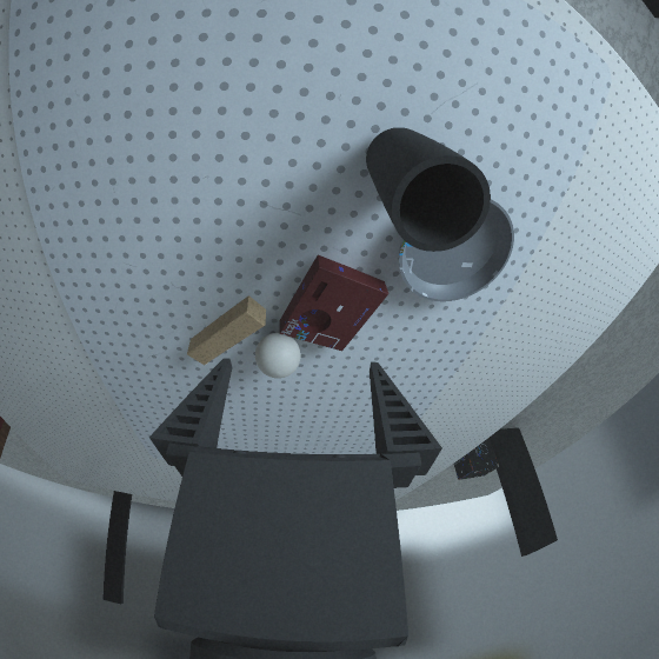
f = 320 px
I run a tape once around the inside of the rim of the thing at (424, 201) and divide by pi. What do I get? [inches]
1.6
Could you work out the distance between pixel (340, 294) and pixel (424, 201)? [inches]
3.7
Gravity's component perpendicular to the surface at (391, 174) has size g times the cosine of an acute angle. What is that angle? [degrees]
89
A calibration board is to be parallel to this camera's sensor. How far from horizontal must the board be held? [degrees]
47
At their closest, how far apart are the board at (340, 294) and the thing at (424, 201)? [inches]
2.6
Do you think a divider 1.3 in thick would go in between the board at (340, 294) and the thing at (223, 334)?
No.
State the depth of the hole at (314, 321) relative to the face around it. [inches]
0.3
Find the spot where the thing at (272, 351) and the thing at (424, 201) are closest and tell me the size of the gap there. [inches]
5.6
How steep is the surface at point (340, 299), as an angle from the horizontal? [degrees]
0
